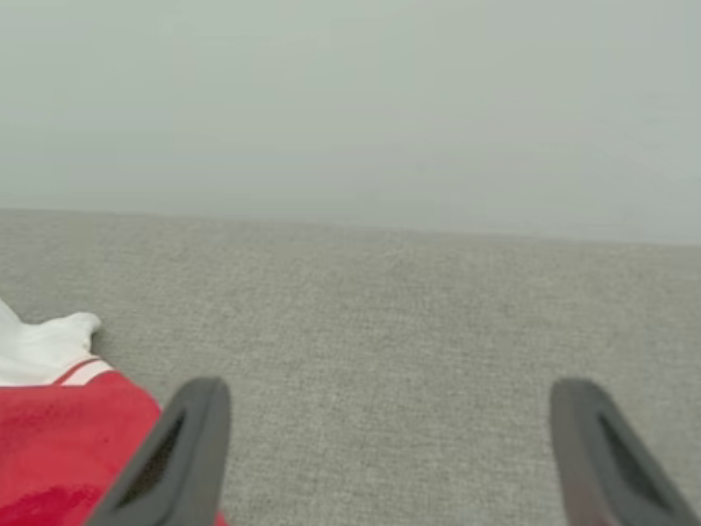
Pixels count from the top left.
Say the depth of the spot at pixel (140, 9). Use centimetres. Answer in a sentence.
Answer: The distance from the camera to the spot at pixel (140, 9) is 60.5 cm.
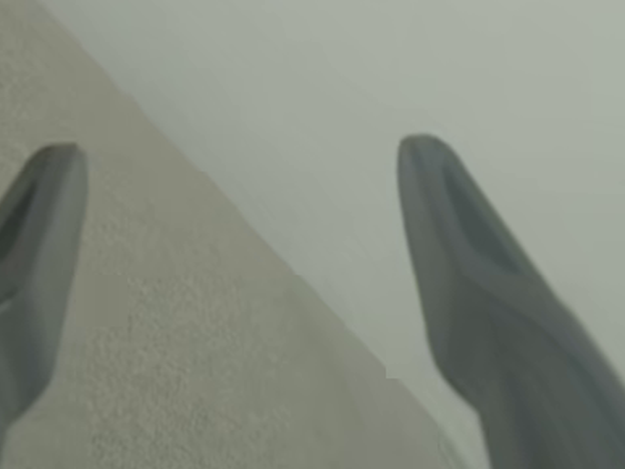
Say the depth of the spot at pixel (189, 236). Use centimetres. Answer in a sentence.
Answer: The distance from the camera to the spot at pixel (189, 236) is 44.0 cm.
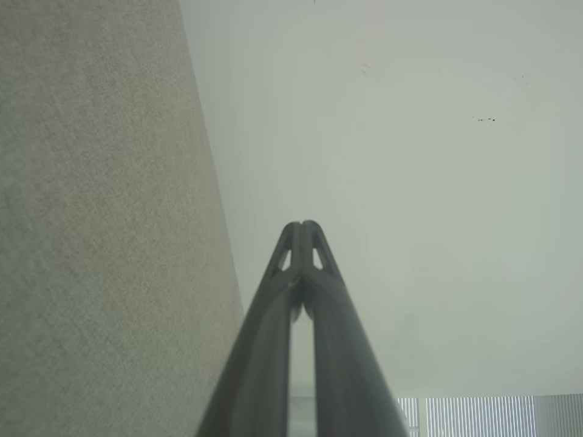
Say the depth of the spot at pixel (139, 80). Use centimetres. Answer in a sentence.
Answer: The distance from the camera to the spot at pixel (139, 80) is 23.7 cm.
